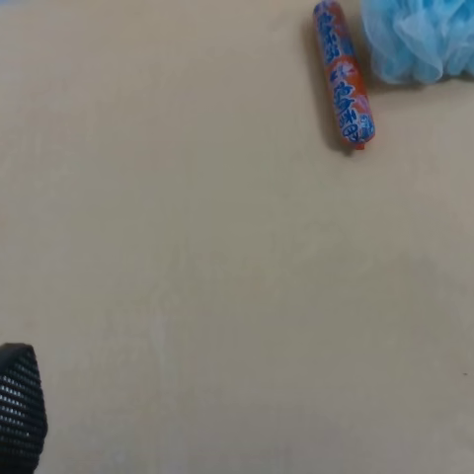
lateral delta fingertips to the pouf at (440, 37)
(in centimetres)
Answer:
Probably 13.3 centimetres to the right.
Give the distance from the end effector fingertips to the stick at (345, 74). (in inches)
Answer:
About 15.6 inches from the stick at (345, 74).
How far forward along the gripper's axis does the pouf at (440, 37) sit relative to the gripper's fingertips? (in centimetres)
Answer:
Roughly 37.3 centimetres ahead of the tips.
